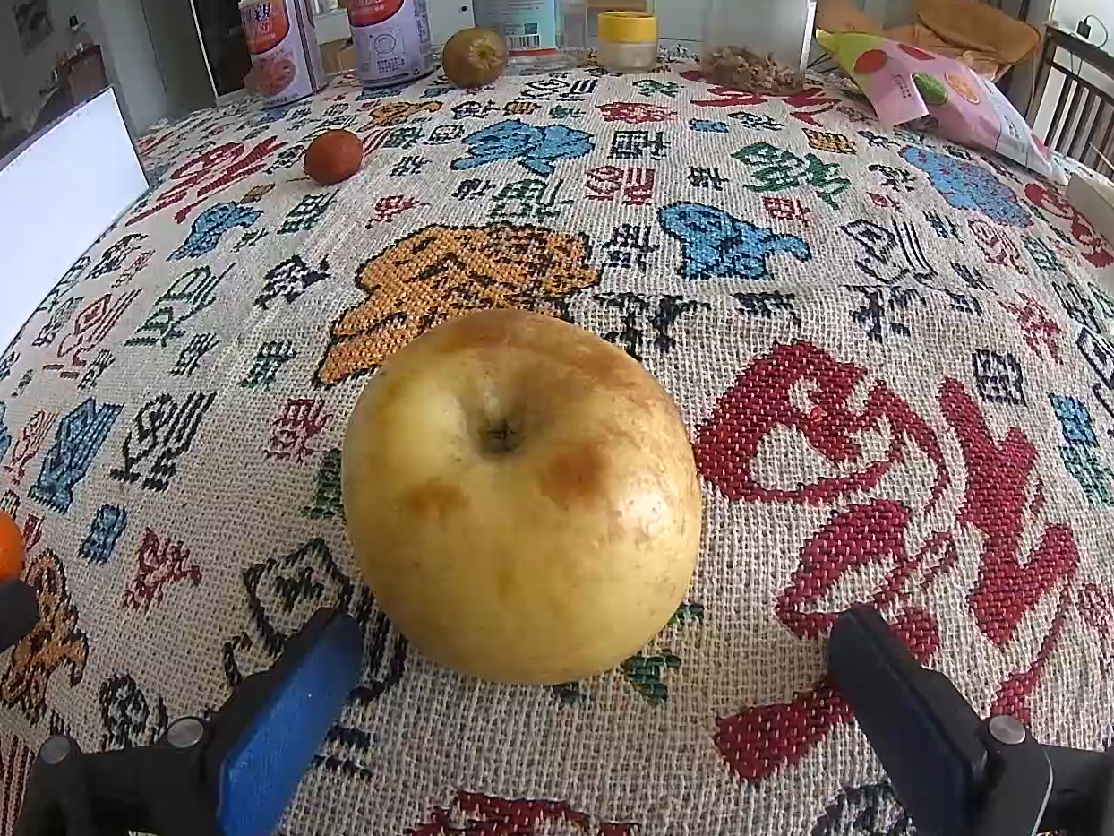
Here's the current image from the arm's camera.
2.3 centimetres of clearance, enough for the yellow apple? (Y/N)

N.

If I'm looking through this camera, how far away is the yellow apple in cm? Roughly is fine.

Roughly 7 centimetres.

i need the depth for the snack bag
I need it in cm. Roughly is fine.

Roughly 26 centimetres.

